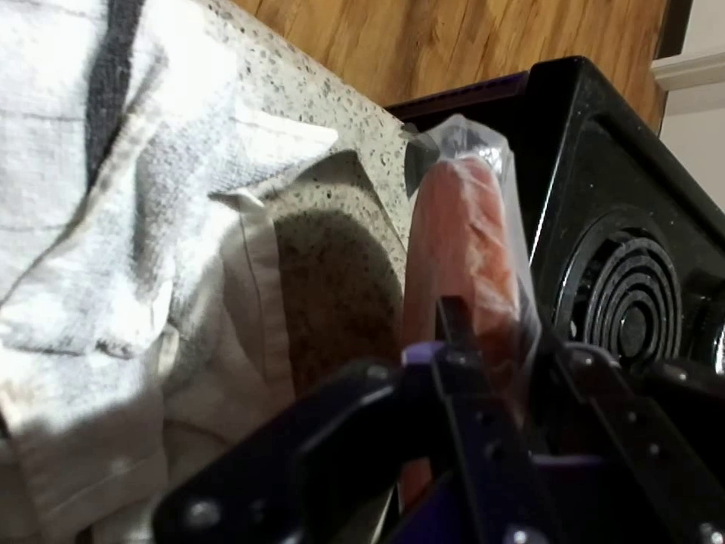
sensor-to-pixel (512, 431) distance: 9 centimetres
sensor-to-pixel (66, 56) distance: 18 centimetres
sensor-to-pixel (374, 83) distance: 118 centimetres
sensor-to-pixel (421, 52) distance: 126 centimetres
sensor-to-pixel (715, 297) distance: 51 centimetres
sensor-to-pixel (677, 73) distance: 213 centimetres
pixel (276, 275) distance to camera: 28 centimetres
3D distance between pixel (715, 297) and pixel (276, 275): 44 centimetres
